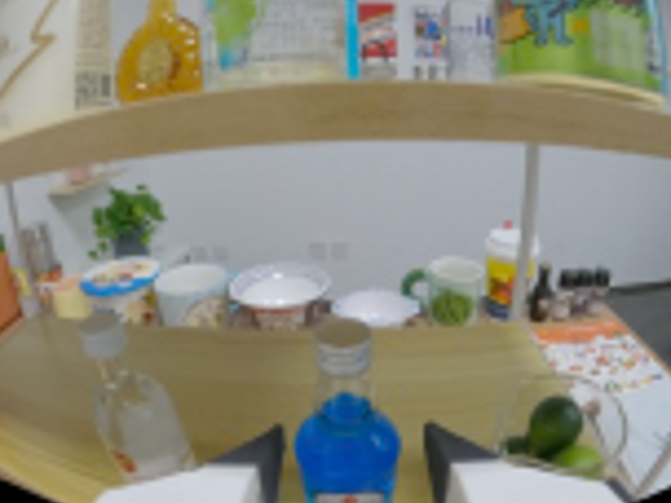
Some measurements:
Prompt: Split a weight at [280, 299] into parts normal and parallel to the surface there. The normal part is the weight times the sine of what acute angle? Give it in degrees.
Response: 83

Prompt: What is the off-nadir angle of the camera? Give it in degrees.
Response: 70

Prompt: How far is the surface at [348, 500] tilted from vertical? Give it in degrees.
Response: 2

